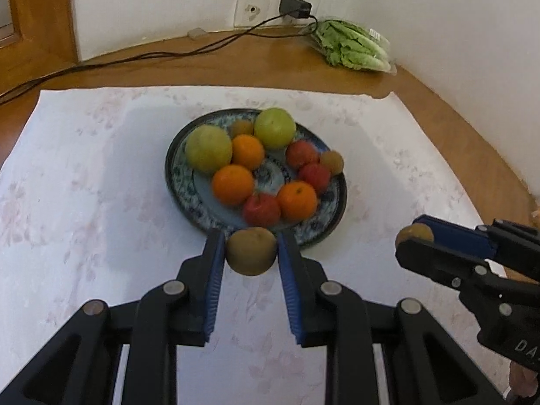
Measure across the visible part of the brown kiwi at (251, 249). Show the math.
True span ≈ 2.2 cm
Edges: (251, 227), (251, 276)
Span in the image = 276 - 227 = 49 px
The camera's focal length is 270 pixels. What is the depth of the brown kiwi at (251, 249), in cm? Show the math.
Distance = focal length × true span / span in the image = 270 × 2.2 / 49 = 12.1 cm
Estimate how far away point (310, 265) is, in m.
0.092
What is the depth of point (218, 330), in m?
0.164
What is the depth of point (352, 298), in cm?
7.1
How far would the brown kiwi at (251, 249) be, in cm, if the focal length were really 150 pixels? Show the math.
Distance = focal length × true span / span in the image = 150 × 2.2 / 49 = 6.7 cm
